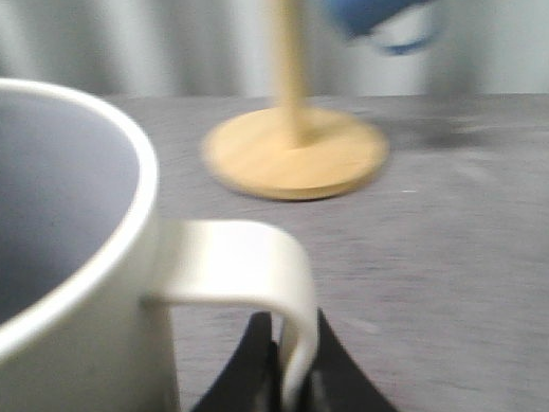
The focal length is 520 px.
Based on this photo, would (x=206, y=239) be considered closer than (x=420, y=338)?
Yes

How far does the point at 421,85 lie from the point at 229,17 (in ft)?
0.66

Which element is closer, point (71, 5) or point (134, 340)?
point (134, 340)

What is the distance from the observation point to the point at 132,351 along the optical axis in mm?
76

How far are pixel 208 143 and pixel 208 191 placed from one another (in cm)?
5.0

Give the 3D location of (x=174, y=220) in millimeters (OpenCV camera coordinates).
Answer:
(-17, 3, 89)

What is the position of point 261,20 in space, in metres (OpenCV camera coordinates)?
(-0.012, -0.175, 0.494)

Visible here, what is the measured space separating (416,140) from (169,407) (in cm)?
34.4

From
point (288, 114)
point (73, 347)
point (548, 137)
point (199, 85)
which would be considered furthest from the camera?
point (199, 85)

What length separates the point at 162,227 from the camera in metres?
0.09

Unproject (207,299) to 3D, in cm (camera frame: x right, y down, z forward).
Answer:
(-1.0, 1.4, 7.6)

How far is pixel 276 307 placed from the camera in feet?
0.25

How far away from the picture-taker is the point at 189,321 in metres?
0.25

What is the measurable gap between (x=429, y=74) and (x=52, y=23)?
0.38 m

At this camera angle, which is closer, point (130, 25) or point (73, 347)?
point (73, 347)

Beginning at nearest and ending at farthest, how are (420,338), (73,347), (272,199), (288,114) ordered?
(73,347), (420,338), (272,199), (288,114)

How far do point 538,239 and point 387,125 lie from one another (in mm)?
173

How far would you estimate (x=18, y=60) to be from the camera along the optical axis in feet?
1.82

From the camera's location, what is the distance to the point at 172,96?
1.709 feet

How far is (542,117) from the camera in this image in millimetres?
428

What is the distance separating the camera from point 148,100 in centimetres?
51.7

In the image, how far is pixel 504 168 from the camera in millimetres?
362

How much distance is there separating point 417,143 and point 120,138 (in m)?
0.34
